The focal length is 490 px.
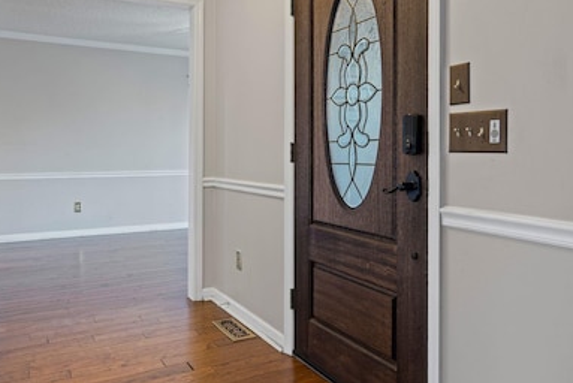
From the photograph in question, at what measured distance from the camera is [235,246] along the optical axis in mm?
3261

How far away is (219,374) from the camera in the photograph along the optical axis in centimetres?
243

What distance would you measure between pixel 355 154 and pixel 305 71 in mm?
561

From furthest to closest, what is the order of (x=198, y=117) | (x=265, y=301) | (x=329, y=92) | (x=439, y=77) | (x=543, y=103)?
(x=198, y=117) → (x=265, y=301) → (x=329, y=92) → (x=439, y=77) → (x=543, y=103)

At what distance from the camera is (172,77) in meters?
6.62

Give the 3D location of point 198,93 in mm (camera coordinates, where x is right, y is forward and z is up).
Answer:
(-628, 3448, 705)

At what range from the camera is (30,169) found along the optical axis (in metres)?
5.88

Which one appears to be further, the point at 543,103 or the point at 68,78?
the point at 68,78

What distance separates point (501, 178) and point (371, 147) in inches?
25.0

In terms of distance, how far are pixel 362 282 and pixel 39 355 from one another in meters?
1.78

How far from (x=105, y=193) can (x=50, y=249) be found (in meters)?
1.14

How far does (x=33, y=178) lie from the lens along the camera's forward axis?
5.88 metres

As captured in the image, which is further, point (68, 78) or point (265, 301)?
point (68, 78)

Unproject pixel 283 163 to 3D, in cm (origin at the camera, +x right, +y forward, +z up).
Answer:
(-1, 263, 15)

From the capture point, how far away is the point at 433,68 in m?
1.63

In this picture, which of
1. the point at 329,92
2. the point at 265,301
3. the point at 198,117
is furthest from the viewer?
the point at 198,117

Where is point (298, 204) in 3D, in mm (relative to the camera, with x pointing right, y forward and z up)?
(64, 2511, -60)

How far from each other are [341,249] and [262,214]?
0.81m

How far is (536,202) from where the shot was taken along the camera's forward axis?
1.36 metres

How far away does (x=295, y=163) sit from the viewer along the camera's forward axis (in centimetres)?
252

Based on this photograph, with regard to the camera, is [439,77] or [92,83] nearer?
[439,77]

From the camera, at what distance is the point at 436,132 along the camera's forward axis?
1641 millimetres

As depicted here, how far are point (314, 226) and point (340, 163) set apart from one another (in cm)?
36
